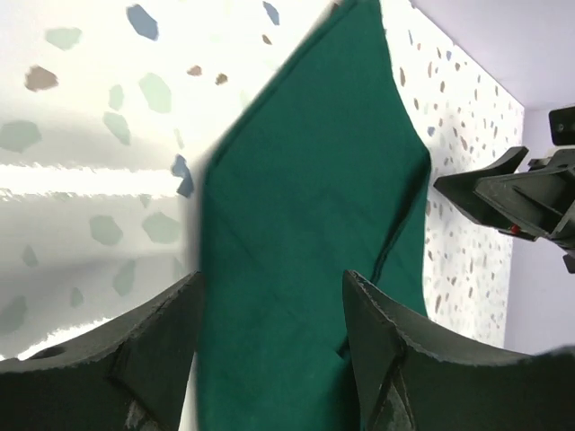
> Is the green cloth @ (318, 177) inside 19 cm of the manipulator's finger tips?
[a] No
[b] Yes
b
